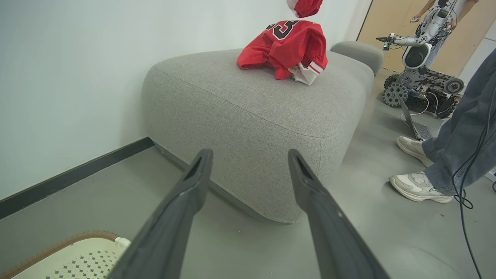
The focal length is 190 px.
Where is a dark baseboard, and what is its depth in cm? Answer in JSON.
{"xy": [128, 150], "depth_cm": 64.2}
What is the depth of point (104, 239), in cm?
32.1
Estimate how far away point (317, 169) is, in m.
0.36
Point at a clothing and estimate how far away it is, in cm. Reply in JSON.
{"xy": [286, 49], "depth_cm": 41.9}
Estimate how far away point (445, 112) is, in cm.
141.8
